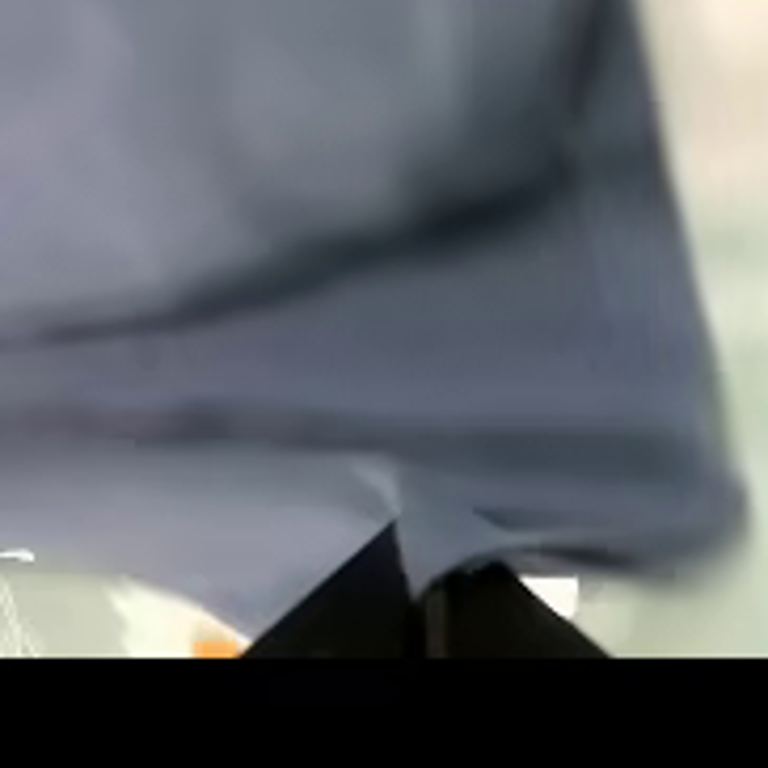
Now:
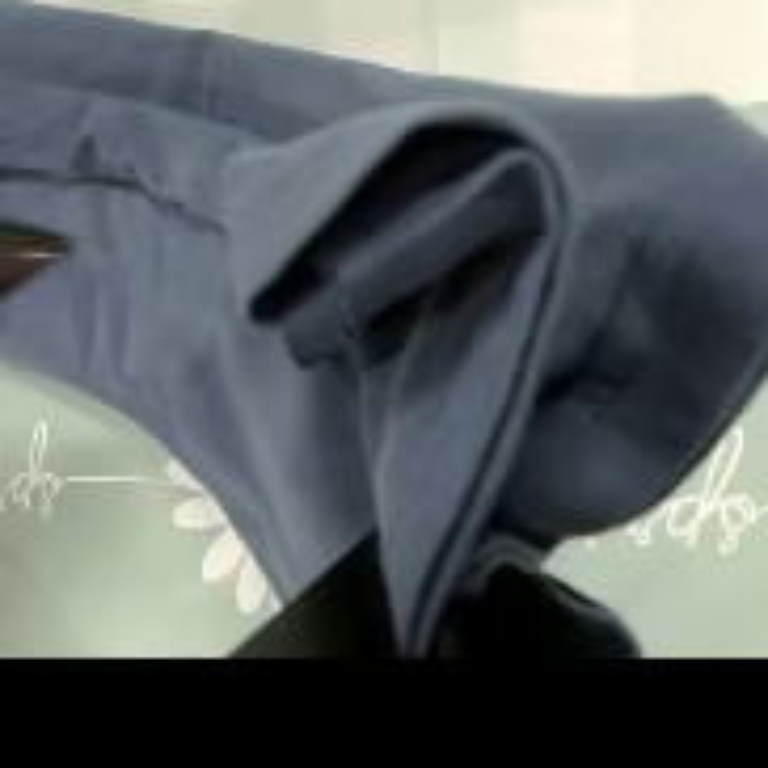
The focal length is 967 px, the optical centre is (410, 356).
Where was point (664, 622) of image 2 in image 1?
out of view
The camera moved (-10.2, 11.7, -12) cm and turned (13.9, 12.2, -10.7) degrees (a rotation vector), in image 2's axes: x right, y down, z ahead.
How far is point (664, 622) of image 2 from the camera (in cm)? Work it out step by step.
Match in image 1: out of view, so can't triangulate
Estimated depth ≈ 35.2 cm
